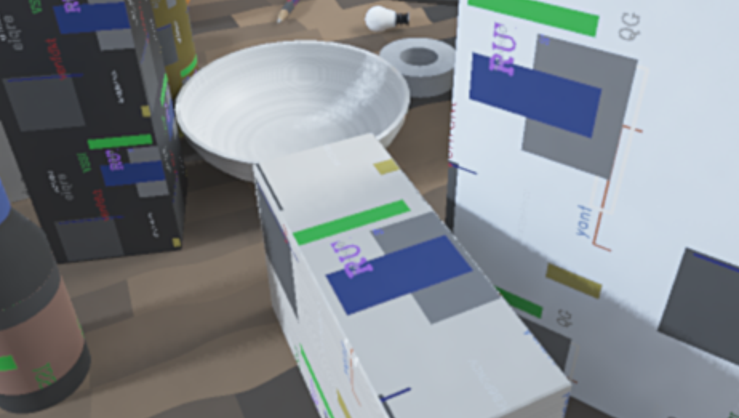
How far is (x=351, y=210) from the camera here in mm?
303

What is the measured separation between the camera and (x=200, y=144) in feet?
1.42

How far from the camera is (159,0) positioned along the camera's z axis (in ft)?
1.47

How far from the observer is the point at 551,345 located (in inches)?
13.17

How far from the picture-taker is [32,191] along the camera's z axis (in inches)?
15.06

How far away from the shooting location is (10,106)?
0.35m

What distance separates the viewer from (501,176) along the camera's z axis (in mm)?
293

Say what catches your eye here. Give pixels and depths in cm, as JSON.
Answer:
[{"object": "box", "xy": [407, 345], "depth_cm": 24.9}, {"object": "bottle", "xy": [3, 293], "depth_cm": 29.8}, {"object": "bowl", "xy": [288, 103], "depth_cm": 53.6}, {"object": "bulb", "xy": [386, 18], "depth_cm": 62.6}]

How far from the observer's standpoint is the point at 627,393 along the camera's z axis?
324 mm

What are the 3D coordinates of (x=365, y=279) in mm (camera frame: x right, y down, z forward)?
(-1, 26, 272)
